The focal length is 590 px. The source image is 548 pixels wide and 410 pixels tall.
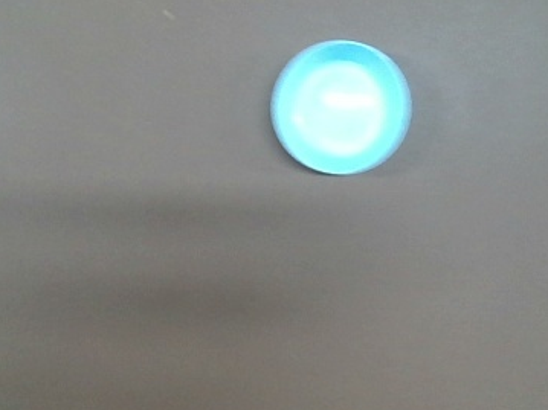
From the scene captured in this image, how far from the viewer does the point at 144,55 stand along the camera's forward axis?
0.589 metres

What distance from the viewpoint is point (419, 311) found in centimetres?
60.9

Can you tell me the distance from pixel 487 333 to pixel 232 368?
0.887 ft

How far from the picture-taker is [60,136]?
1.984 feet

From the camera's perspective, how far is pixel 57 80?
597mm

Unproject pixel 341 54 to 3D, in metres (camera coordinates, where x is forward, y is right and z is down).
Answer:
(0.567, 0.063, -0.142)

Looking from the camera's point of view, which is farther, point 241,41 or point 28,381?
point 28,381

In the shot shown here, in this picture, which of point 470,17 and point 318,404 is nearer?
point 470,17

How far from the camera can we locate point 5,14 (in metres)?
0.591

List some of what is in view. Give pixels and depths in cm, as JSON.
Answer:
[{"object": "blue bowl", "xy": [341, 107], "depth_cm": 58.2}]

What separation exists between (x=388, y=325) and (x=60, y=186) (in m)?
0.371

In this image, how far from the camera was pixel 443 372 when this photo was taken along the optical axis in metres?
0.615

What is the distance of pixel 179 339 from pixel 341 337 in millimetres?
173

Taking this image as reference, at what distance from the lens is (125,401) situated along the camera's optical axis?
0.640 metres

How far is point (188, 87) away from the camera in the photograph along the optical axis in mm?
592

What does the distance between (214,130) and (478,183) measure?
267mm

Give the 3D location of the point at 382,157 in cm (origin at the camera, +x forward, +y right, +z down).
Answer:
(57.3, 10.4, -4.5)
